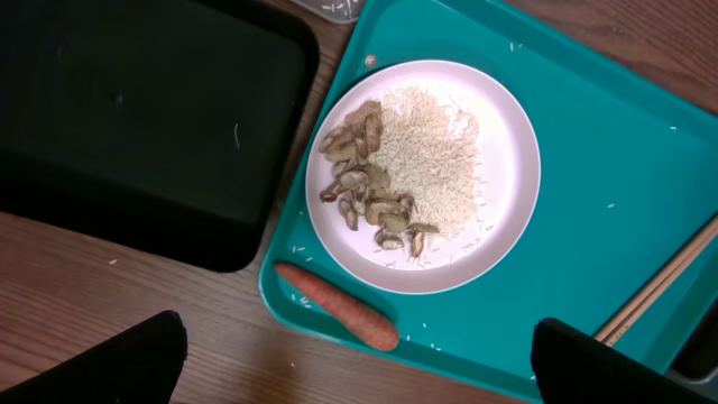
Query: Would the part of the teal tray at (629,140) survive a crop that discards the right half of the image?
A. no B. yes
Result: A. no
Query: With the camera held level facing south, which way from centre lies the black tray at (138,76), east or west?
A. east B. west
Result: A. east
